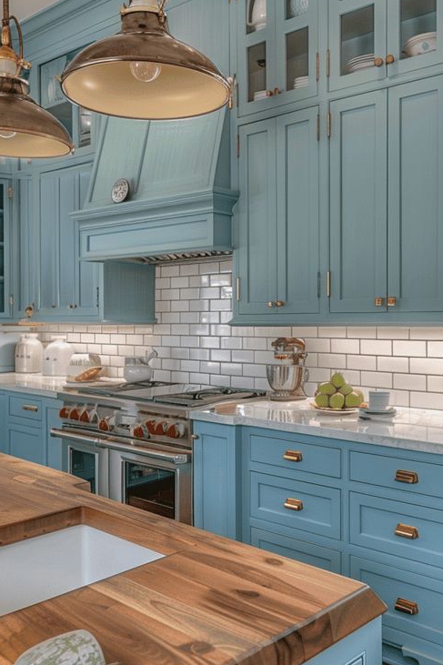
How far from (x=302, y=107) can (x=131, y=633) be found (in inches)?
108

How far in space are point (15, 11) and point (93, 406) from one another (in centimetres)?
299

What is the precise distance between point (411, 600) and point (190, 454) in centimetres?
123

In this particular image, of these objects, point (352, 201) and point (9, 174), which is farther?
point (9, 174)

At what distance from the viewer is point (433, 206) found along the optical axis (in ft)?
8.88

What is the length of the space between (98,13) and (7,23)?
9.42ft

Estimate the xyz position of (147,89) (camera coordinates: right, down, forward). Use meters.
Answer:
(-0.19, -0.64, 1.78)

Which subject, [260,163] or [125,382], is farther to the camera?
[125,382]

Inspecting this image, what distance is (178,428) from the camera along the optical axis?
10.7 ft

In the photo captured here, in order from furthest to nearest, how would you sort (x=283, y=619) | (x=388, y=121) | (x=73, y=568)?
(x=388, y=121) → (x=73, y=568) → (x=283, y=619)

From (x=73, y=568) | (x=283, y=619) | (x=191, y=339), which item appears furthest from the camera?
(x=191, y=339)

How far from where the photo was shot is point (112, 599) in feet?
3.63

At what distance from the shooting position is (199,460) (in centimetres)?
321

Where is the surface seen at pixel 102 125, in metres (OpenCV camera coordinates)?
(-0.76, -1.32, 4.31)

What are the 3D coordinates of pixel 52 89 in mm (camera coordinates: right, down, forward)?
(-1223, -1764, 4932)

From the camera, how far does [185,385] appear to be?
418 centimetres

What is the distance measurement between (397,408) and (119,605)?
91.0 inches

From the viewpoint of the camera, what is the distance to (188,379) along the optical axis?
4.28 meters

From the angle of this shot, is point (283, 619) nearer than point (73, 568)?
Yes

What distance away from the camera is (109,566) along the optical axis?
59.2 inches

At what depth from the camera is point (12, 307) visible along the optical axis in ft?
17.4

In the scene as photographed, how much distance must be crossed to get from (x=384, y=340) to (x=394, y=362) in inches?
4.8

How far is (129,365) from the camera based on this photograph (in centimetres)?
429
